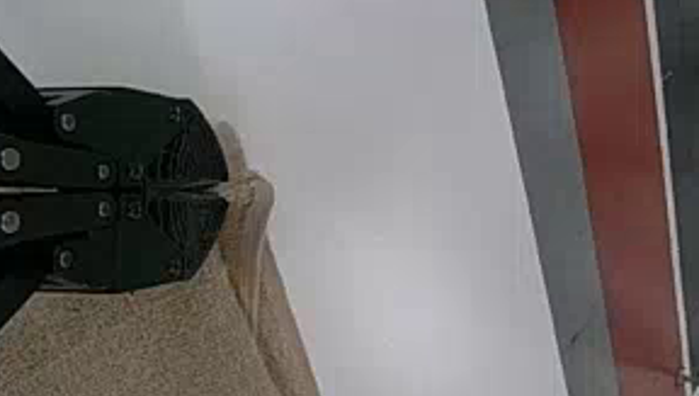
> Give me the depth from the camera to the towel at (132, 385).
About 9.0 inches.
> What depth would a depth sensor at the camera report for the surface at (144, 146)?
About 7.3 inches.
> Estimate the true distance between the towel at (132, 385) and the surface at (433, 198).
About 7.7 inches.
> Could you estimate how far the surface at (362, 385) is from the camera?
About 12.3 inches.
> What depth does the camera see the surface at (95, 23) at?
About 8.3 inches.
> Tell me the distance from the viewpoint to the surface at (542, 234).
About 75.6 inches.
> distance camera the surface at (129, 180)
About 7.1 inches.
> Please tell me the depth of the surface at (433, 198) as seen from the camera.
About 13.2 inches.
